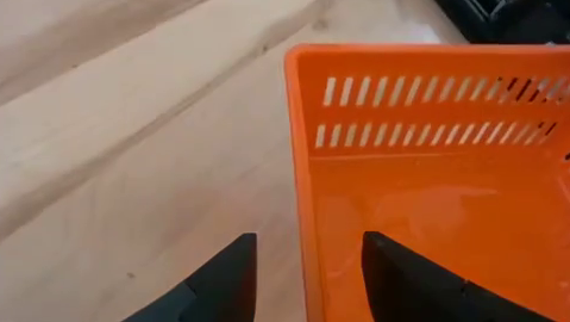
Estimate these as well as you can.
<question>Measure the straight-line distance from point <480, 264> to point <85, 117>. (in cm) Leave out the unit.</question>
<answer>19.4</answer>
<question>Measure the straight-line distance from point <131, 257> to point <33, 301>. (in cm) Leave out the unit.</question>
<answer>3.8</answer>
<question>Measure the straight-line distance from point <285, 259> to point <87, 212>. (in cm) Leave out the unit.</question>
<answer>9.6</answer>
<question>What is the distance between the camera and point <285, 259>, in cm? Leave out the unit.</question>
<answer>19.5</answer>
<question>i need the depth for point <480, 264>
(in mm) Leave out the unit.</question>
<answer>177</answer>
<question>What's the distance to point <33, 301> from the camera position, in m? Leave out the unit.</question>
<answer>0.137</answer>
